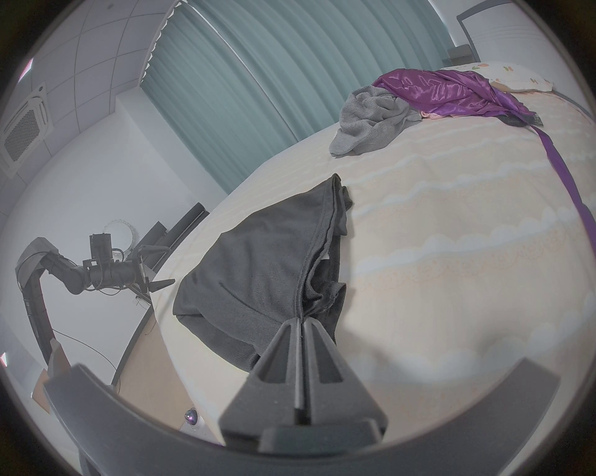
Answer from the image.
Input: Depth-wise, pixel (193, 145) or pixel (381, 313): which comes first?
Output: pixel (381, 313)
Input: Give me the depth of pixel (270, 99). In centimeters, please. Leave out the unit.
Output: 126.9
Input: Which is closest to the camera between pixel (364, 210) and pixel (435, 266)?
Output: pixel (435, 266)
